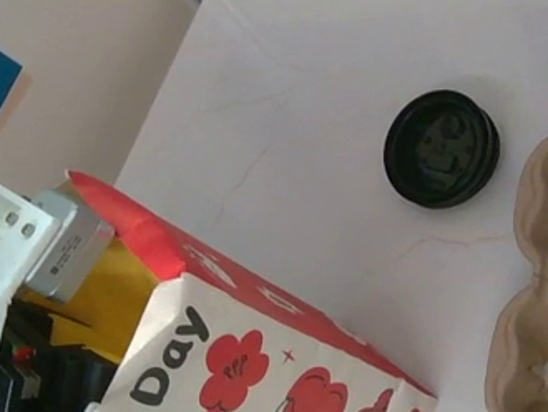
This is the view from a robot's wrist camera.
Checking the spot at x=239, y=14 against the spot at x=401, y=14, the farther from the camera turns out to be the spot at x=239, y=14.
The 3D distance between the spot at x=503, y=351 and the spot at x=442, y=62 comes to 28.9 cm.
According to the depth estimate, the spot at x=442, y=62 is 57.3 cm from the camera.
